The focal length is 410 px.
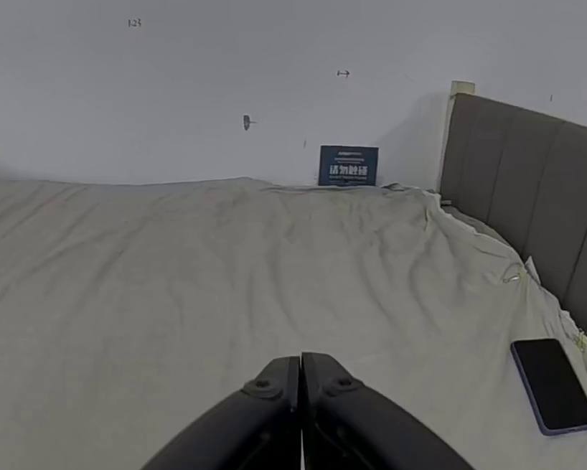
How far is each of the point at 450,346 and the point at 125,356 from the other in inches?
17.08

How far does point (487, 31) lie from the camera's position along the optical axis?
1.051 metres

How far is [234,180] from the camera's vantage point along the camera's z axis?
3.886 feet

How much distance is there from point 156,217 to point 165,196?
155mm

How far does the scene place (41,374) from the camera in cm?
43.8

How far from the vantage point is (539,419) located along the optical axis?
1.319ft

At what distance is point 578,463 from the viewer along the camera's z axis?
33.7cm

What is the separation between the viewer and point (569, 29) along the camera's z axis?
104.5 centimetres

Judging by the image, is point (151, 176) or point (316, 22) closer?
point (316, 22)

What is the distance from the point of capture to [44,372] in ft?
1.452

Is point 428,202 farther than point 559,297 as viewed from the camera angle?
Yes

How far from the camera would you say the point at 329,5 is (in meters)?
1.009

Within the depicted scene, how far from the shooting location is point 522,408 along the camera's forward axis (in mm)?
424

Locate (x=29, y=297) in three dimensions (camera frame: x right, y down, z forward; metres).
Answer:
(-0.424, 0.112, 0.569)

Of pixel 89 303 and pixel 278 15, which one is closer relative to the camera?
pixel 89 303

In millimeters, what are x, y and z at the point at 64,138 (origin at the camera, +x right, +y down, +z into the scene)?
(-716, -279, 1117)

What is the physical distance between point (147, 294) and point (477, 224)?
2.205 feet

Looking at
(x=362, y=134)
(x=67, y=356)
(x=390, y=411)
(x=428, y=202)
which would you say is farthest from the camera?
(x=362, y=134)

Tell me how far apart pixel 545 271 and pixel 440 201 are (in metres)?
0.412

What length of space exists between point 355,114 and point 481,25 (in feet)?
1.614

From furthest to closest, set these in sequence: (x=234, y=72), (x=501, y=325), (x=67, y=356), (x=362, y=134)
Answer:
(x=362, y=134) → (x=234, y=72) → (x=501, y=325) → (x=67, y=356)

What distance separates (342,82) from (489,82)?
1.574ft

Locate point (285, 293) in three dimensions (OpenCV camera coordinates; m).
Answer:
(-0.013, 0.093, 0.649)
